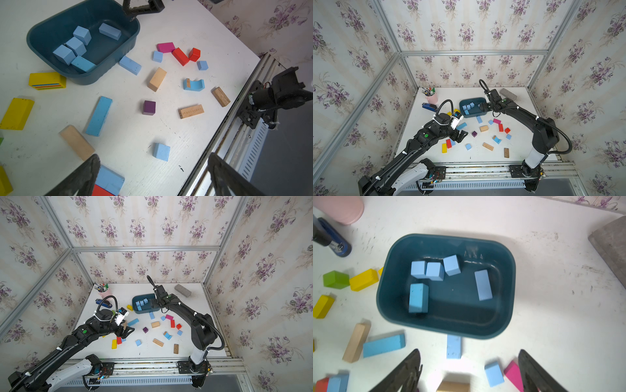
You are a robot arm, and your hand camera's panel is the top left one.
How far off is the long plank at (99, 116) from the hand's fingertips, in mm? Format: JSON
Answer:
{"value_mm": 211}
